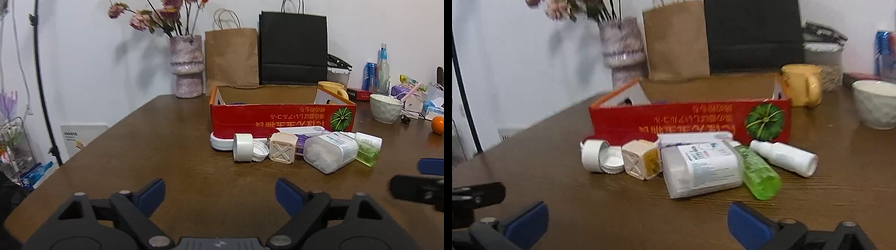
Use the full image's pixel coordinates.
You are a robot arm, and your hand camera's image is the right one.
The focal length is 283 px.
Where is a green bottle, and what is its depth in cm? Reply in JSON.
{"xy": [760, 177], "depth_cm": 27.1}
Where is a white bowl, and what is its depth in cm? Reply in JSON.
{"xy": [880, 103], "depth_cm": 33.4}
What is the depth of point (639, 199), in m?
0.324
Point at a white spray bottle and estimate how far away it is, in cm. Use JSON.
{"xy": [784, 156], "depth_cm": 30.8}
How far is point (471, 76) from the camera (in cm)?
140.0
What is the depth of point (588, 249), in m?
0.251
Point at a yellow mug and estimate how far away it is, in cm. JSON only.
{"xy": [803, 83], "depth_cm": 51.0}
